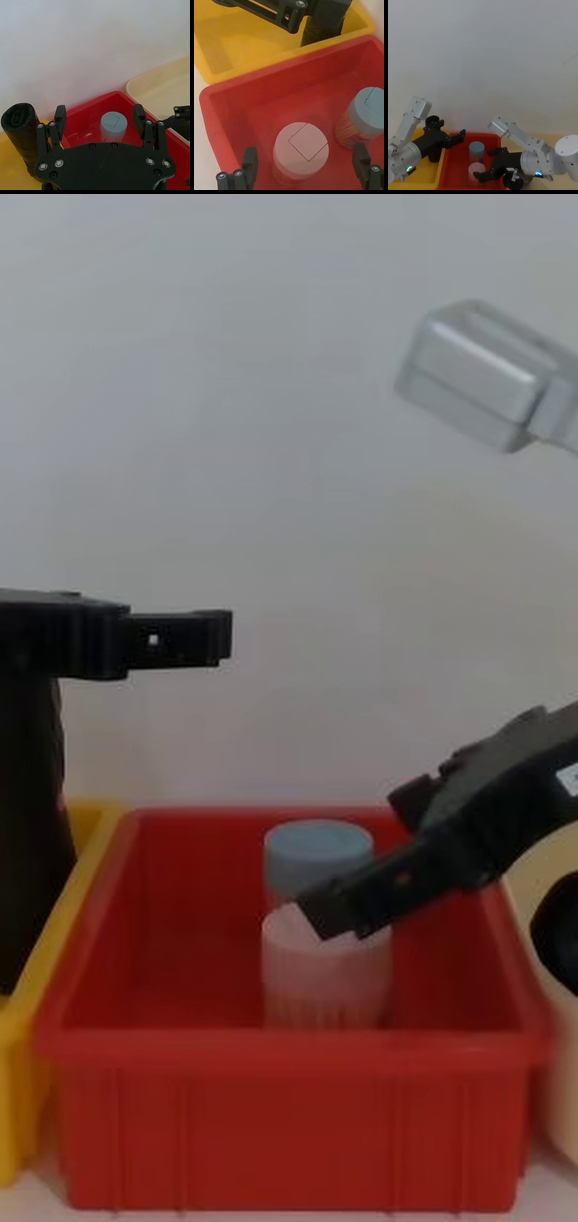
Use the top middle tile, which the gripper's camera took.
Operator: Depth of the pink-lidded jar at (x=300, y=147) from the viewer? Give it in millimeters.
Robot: 202 mm.
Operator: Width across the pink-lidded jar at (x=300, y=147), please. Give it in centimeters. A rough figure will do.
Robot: 5 cm.
